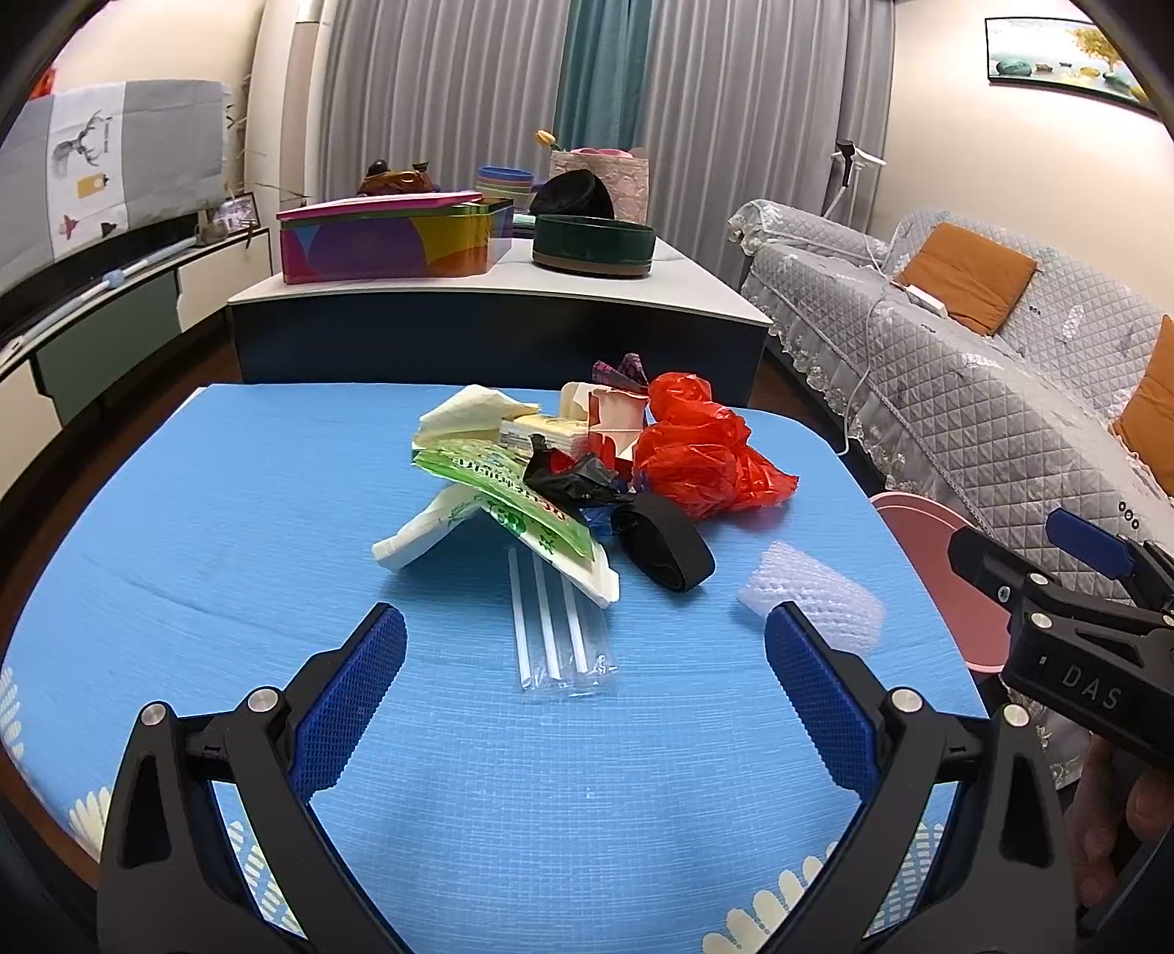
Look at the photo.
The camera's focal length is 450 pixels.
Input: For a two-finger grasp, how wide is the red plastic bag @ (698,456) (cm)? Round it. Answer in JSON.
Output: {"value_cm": 7}
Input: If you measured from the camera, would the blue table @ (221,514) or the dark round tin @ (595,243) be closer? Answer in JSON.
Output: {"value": "blue table"}
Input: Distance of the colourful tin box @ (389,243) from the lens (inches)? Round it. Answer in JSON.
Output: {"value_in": 15}
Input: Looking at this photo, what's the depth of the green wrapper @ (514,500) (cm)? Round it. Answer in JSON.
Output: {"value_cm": 21}
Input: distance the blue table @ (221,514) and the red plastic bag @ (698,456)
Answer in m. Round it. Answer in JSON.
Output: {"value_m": 0.34}
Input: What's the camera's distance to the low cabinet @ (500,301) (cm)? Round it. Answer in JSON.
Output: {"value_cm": 39}
